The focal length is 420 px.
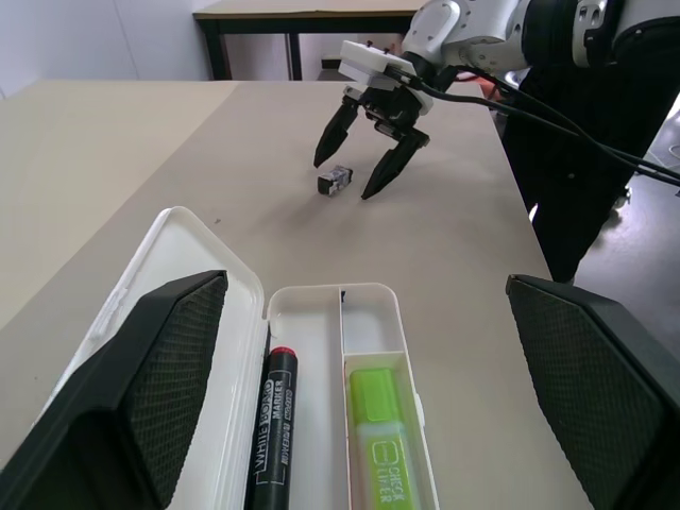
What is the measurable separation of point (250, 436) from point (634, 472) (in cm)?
18.8

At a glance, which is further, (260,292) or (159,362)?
(260,292)

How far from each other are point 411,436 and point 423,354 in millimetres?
66

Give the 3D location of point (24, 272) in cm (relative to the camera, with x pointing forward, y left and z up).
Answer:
(36.0, 27.2, -1.3)

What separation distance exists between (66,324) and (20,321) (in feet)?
0.125

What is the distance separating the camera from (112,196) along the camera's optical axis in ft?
1.467

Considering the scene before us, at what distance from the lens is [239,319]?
0.251 meters

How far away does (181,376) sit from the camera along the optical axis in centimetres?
7.4

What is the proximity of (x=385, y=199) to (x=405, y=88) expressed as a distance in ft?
0.345

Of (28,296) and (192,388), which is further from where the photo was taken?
(28,296)

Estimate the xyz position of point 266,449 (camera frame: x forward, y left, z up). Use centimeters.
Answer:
(20.9, 3.6, -9.7)

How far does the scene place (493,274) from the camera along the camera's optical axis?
322 millimetres

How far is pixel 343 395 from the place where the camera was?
24.4 centimetres

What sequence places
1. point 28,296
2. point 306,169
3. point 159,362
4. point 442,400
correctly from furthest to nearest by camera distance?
point 306,169 → point 28,296 → point 442,400 → point 159,362

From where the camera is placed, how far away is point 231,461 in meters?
0.195

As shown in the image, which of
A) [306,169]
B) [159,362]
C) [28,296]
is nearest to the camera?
[159,362]

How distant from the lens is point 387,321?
0.925 feet

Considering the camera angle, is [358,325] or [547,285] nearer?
[547,285]

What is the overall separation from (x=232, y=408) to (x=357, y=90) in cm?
29.2

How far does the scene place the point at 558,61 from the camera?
324 mm

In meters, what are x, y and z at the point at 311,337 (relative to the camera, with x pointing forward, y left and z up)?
(0.280, 0.018, -0.053)

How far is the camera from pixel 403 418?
0.220 meters
